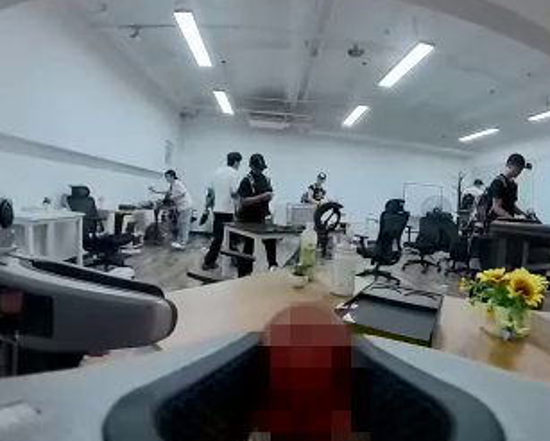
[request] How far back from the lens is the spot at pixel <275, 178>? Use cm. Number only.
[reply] 555.1
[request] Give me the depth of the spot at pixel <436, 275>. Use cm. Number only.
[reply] 358.1
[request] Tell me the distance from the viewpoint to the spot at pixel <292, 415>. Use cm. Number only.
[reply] 8.8
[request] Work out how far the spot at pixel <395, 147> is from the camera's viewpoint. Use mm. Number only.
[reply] 5298
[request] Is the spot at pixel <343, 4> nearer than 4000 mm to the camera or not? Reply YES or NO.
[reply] YES.
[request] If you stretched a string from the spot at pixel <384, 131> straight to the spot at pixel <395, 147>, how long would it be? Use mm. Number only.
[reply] 427
